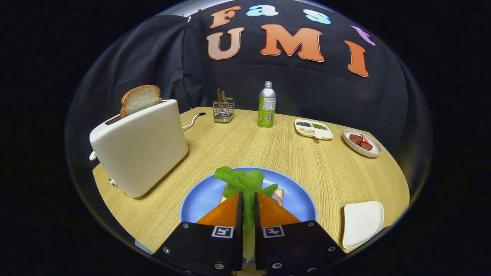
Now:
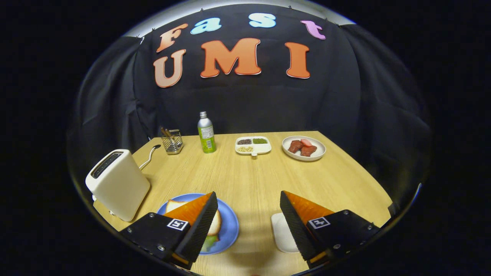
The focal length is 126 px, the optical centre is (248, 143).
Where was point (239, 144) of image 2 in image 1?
[299, 125]
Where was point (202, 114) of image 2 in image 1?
[267, 84]
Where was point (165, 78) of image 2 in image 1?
[220, 51]
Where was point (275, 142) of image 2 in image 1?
[334, 132]
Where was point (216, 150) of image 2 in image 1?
[273, 126]
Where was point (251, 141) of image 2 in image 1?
[311, 125]
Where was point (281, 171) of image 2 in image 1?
[345, 160]
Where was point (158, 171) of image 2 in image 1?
[200, 138]
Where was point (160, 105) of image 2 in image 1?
[210, 78]
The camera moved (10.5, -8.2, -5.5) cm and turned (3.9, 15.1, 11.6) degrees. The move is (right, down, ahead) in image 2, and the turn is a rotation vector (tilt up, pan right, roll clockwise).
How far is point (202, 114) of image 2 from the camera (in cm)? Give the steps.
Same point in image 1: (267, 84)
Lens distortion: too large to triangulate
Depth by eye: about 47.9 cm
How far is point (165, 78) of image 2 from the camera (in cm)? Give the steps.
Same point in image 1: (220, 51)
Lens distortion: too large to triangulate
Depth by eye: about 63.1 cm
